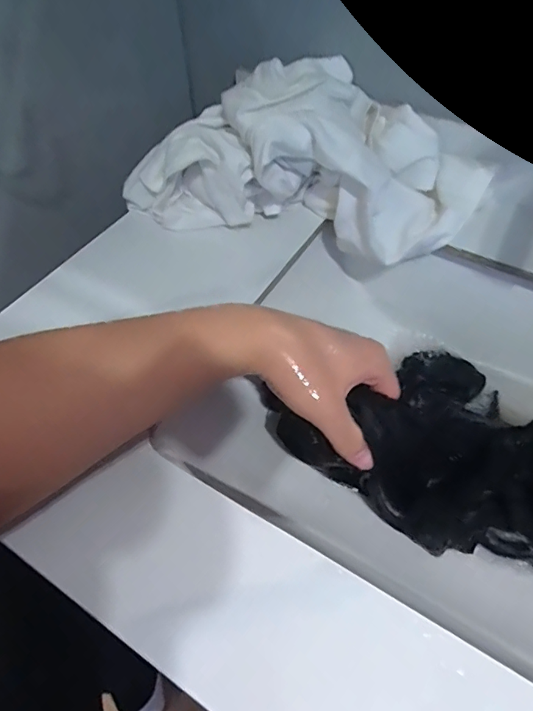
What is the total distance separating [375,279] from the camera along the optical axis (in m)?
0.487

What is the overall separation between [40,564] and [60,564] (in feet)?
0.038

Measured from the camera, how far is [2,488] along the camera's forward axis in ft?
0.812

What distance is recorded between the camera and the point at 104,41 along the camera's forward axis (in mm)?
482

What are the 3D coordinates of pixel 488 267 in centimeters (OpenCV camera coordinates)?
(20.6, -8.1, 42.4)

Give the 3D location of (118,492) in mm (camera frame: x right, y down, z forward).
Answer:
(-93, 86, 287)

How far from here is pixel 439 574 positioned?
36.0 cm

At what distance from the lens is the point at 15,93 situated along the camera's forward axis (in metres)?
0.427

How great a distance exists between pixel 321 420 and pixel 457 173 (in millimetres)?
281

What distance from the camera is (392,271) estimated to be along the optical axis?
481 millimetres

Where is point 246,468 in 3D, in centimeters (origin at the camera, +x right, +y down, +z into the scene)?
(-1.6, 9.3, 37.7)

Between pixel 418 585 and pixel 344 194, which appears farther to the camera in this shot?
pixel 344 194

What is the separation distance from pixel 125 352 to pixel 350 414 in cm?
15.7

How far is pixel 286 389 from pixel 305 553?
0.341 ft

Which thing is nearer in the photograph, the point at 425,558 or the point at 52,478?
the point at 52,478

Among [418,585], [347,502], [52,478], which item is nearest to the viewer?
[52,478]

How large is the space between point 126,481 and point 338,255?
311 millimetres

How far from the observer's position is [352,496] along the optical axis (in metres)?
0.390

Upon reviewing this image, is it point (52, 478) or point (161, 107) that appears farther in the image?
point (161, 107)

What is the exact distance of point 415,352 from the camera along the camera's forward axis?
1.613 feet

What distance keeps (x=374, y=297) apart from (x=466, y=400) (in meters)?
0.143

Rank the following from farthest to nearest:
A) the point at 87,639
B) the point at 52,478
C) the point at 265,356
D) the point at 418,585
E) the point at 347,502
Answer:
1. the point at 87,639
2. the point at 347,502
3. the point at 418,585
4. the point at 265,356
5. the point at 52,478

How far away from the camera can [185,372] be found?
0.950ft
